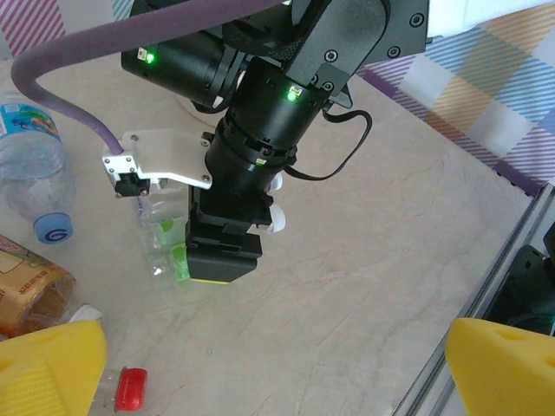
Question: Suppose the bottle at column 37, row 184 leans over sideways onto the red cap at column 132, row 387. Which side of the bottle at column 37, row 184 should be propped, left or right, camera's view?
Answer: right

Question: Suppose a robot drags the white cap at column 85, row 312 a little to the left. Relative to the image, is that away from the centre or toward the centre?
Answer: away from the centre

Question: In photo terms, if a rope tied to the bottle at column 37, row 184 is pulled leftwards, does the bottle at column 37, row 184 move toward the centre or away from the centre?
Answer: away from the centre

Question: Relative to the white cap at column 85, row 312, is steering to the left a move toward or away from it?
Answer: toward

